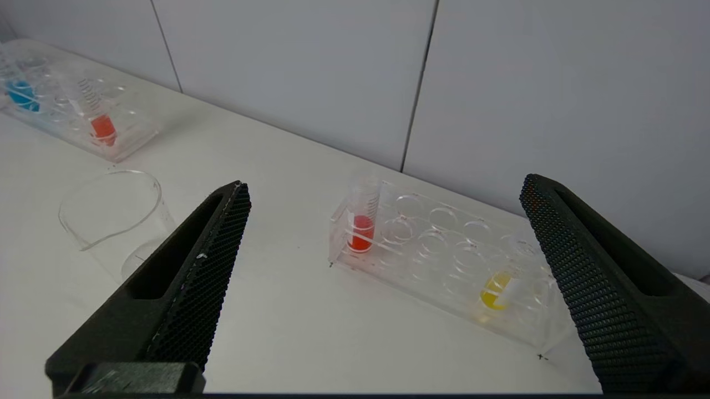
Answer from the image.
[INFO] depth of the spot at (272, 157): 20 in.
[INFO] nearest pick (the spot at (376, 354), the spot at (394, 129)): The spot at (376, 354).
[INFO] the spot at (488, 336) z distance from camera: 14 in.
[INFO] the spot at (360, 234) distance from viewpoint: 14 in.
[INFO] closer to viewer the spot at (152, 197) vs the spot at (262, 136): The spot at (152, 197).
